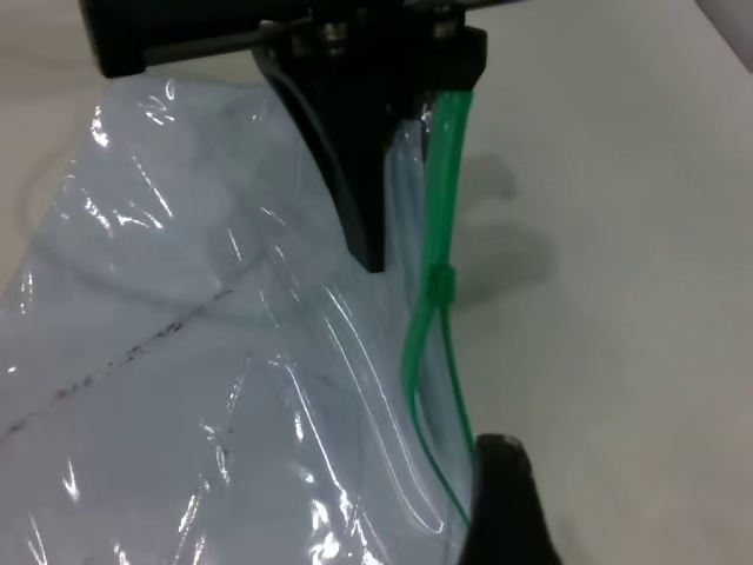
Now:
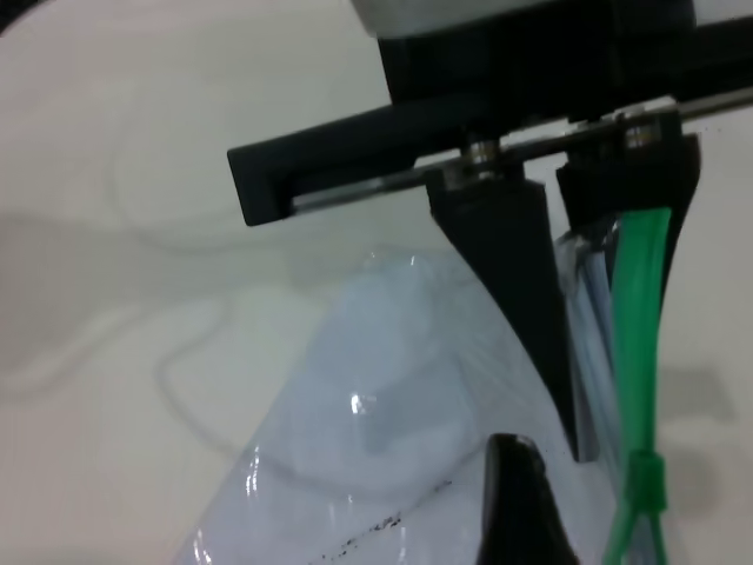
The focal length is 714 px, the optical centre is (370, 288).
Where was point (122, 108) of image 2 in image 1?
out of view
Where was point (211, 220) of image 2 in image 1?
[52, 26]
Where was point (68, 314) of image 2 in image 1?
out of view
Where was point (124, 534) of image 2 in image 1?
out of view
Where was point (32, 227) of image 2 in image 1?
out of view
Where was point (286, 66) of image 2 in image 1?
out of view
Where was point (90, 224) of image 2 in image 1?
out of view
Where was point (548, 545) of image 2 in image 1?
on the gripper
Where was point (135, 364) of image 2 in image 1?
out of view
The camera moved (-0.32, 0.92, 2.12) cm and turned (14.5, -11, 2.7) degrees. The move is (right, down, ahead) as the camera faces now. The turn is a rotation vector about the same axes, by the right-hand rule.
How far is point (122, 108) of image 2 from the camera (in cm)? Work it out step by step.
Match in image 1: out of view, so can't triangulate
Estimated depth ≈ 46.2 cm
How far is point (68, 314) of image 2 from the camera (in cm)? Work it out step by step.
Match in image 1: out of view, so can't triangulate
Estimated depth ≈ 36.7 cm
